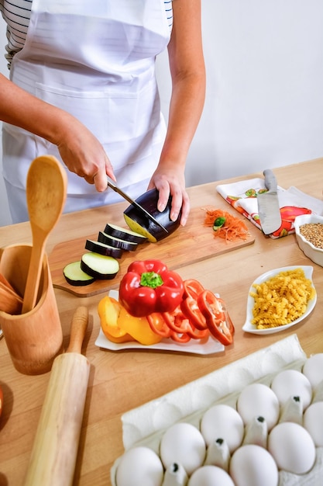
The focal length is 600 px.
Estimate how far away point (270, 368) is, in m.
0.81
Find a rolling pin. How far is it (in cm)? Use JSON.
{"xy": [61, 414], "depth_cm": 75.3}
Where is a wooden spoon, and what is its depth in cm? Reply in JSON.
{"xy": [42, 214], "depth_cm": 72.4}
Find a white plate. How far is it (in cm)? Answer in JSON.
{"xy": [163, 343], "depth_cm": 88.8}
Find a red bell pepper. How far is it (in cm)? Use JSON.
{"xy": [150, 288], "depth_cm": 87.8}
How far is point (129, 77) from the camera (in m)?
1.20
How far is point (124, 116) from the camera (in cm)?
125.0
